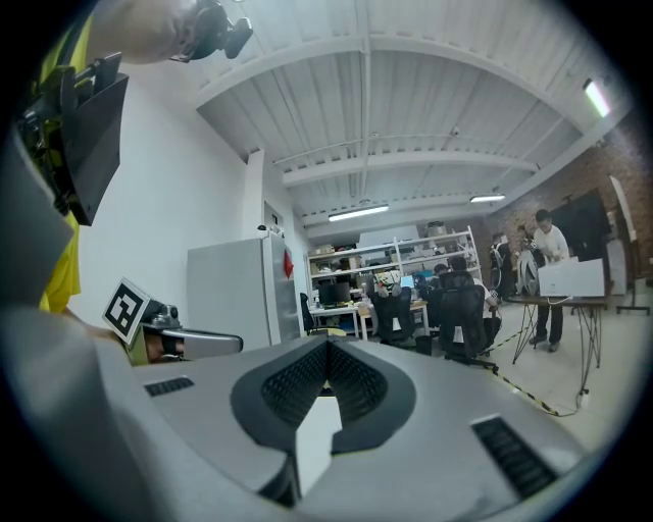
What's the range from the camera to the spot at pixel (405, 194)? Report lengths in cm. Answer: It's roughly 311.0 cm from the lens.
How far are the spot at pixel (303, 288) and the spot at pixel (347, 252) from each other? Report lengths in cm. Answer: They're about 120.5 cm apart.
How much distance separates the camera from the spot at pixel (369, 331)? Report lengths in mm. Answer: About 2811 mm from the camera.
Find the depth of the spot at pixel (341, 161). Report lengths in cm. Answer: Its depth is about 201.7 cm.
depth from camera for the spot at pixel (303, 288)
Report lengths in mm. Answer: Its depth is about 2859 mm.
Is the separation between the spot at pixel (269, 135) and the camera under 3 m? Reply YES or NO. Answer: YES.
